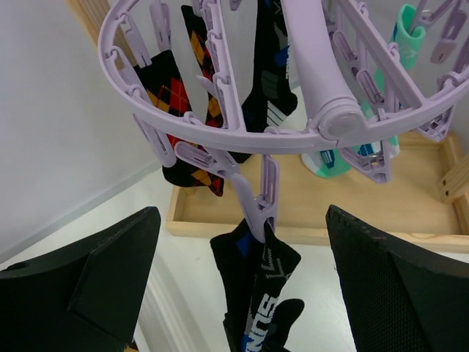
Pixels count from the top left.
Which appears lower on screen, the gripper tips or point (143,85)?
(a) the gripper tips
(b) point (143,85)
a
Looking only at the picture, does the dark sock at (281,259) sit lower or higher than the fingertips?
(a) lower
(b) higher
a
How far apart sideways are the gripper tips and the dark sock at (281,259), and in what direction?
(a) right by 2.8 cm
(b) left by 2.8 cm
a
